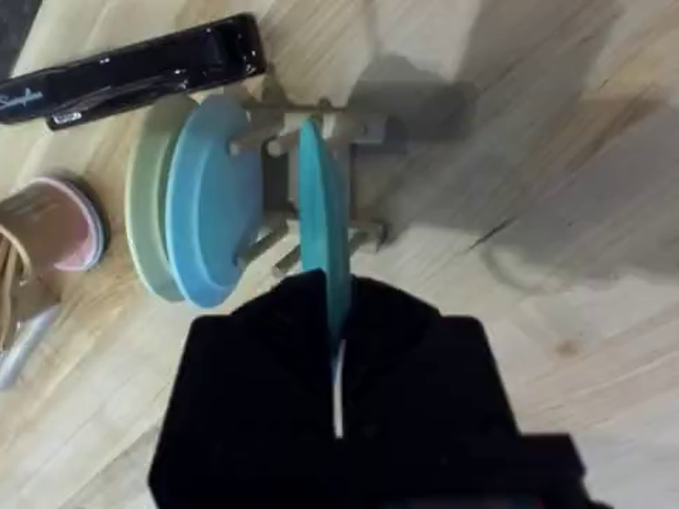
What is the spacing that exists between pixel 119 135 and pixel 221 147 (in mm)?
161

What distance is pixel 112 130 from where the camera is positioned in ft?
1.222

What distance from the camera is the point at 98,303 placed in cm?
44.9

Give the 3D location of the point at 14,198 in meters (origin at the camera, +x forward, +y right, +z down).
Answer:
(0.372, -0.236, -0.041)

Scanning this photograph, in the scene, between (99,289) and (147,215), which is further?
(99,289)

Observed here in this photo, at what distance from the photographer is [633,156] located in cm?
26.3

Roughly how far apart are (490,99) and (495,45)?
2.7cm

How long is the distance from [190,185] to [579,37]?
199 millimetres

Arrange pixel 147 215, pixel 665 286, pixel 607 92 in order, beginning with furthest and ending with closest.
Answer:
pixel 665 286 → pixel 607 92 → pixel 147 215

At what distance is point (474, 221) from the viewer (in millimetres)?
304

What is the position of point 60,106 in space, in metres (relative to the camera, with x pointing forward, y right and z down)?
(0.309, -0.169, -0.090)

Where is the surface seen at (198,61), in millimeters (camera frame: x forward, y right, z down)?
(294, -81, -111)

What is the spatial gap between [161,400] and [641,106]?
428 mm

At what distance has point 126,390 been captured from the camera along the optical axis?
48.1 centimetres

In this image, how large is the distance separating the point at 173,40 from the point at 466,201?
193mm

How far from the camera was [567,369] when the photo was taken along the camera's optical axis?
31.9 centimetres

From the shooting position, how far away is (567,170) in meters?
0.276

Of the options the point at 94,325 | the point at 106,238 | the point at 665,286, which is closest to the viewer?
the point at 665,286

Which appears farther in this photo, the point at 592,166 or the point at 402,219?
the point at 402,219

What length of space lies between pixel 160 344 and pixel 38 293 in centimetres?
12.1

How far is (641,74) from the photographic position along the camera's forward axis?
0.816 feet

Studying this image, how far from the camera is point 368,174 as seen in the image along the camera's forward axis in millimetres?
316
